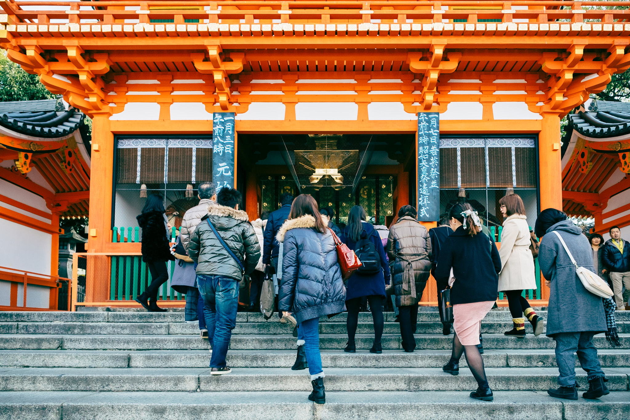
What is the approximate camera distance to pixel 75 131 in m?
10.3

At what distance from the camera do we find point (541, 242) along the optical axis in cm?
461

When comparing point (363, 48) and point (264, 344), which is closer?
point (264, 344)

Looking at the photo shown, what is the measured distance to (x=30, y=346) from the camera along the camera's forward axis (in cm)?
577

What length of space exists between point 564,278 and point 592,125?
648 cm

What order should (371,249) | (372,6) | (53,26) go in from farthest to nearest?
(372,6) → (53,26) → (371,249)

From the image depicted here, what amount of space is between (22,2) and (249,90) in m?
3.73

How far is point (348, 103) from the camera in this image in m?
8.66

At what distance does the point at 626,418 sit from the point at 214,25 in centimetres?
698

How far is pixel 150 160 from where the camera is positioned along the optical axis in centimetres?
865

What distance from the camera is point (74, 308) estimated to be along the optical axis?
7859mm

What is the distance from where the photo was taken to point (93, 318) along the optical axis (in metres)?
6.63

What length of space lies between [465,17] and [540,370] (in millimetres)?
5422

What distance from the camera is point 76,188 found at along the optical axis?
40.1 ft

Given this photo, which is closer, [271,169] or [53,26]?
[53,26]

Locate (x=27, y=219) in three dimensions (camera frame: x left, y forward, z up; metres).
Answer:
(6.72, 11.52, -0.22)

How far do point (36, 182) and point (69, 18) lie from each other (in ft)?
17.9

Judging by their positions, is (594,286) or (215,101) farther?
(215,101)

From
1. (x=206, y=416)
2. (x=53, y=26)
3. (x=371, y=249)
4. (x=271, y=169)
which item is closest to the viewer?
(x=206, y=416)

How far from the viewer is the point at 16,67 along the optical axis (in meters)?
16.8

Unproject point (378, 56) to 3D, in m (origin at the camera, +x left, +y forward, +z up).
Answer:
(-1.04, 8.09, 2.52)

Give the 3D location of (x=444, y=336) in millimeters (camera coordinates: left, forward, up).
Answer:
(-1554, 5910, -1511)

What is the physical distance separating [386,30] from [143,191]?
16.1 feet
